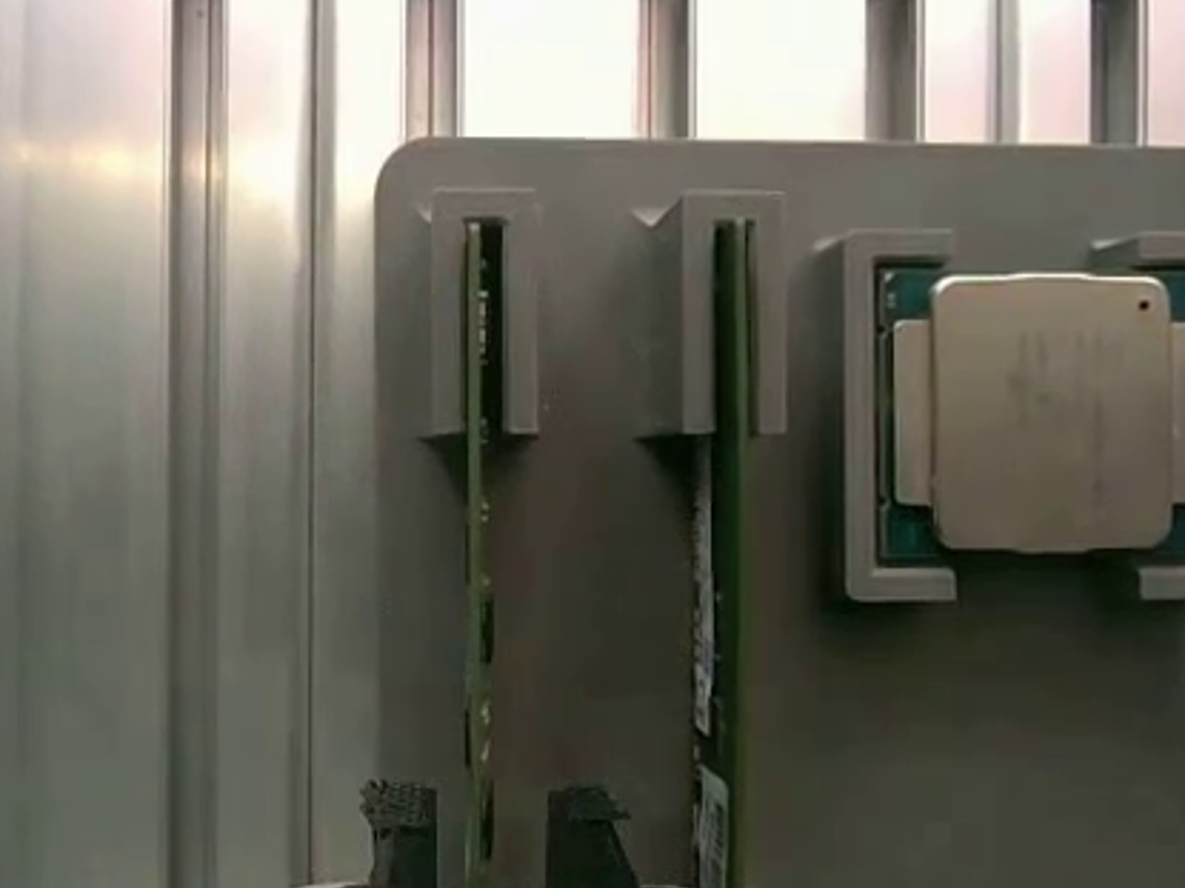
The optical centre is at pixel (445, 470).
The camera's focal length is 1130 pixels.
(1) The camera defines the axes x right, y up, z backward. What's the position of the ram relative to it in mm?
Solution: [5, -6, -160]
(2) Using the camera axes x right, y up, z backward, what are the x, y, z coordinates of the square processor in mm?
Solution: [93, 8, -173]
